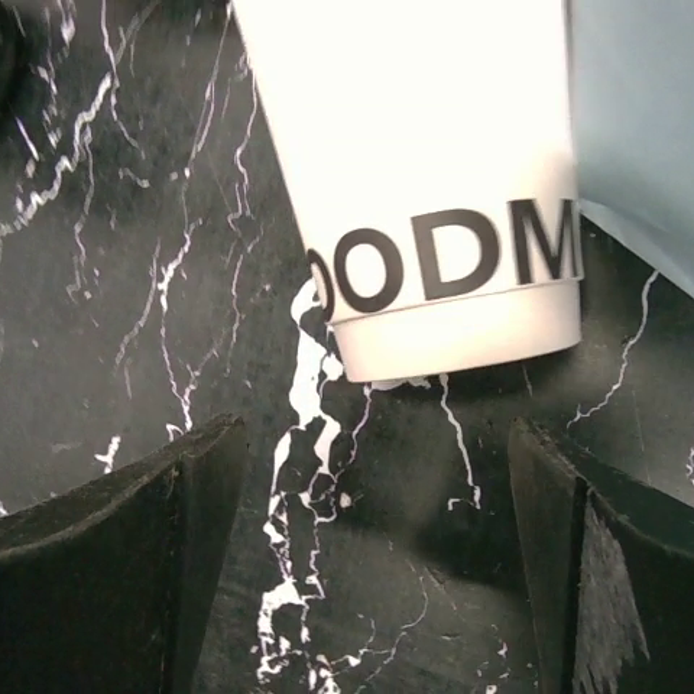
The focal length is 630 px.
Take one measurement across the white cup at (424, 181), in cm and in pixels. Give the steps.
True size ~ 6.7 cm
Endpoints: (288, 191), (574, 172)
Size in the image = sqrt((574 - 288)**2 + (191 - 172)**2) = 287 px
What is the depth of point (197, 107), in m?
0.223
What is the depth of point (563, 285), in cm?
14.9
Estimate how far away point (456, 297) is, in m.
0.141
